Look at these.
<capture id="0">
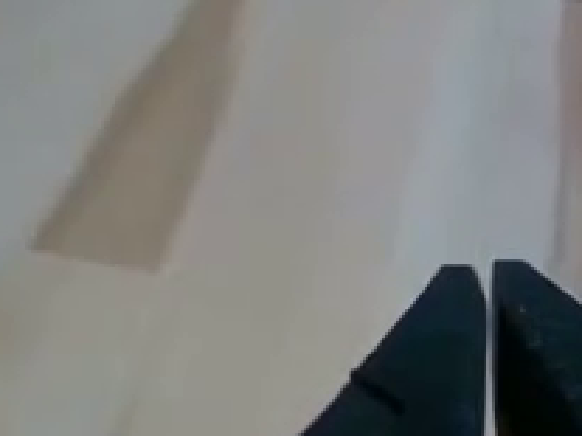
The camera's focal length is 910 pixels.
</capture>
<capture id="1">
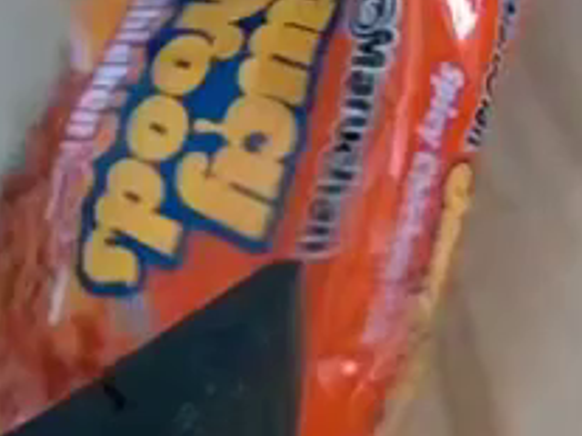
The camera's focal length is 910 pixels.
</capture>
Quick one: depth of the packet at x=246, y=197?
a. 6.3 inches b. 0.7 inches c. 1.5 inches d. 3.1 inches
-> a
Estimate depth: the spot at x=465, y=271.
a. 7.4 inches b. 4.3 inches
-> a
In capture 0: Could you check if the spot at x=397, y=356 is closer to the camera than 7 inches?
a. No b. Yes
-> b
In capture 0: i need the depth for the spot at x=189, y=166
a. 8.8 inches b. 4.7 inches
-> a
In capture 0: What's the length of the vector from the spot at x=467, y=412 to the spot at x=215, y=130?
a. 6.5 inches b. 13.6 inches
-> a
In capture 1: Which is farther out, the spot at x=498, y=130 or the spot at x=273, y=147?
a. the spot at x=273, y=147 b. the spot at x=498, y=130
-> b
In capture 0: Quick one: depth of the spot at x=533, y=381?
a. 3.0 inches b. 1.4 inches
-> a
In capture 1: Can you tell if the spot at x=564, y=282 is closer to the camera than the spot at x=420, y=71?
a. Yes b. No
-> b
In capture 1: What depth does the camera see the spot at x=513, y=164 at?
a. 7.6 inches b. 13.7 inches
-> a
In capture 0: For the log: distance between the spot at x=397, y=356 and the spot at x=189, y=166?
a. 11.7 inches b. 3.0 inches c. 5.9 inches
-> c
